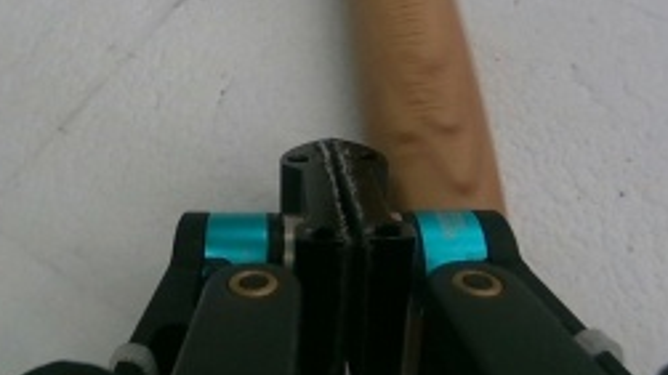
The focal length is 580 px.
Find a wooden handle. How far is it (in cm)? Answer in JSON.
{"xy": [424, 110], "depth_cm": 11.8}
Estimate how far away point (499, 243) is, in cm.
7.9
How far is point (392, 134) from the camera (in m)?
0.109
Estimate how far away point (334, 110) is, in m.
0.127
